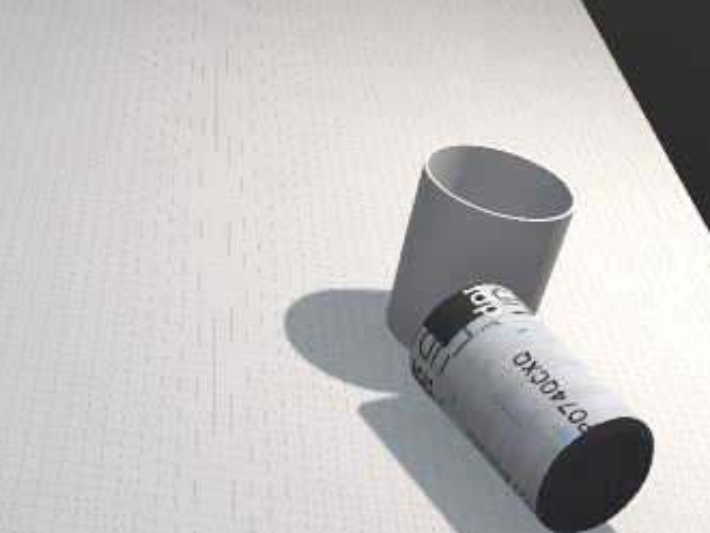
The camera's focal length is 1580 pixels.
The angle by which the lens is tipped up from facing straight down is 61°.
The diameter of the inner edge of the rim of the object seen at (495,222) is 3.1 inches.
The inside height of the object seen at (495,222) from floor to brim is 3.6 inches.
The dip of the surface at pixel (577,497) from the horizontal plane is 90°.
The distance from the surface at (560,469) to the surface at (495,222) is 5.8 inches.
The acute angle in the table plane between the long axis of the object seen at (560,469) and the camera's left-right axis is 60°.
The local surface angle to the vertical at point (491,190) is 1°.
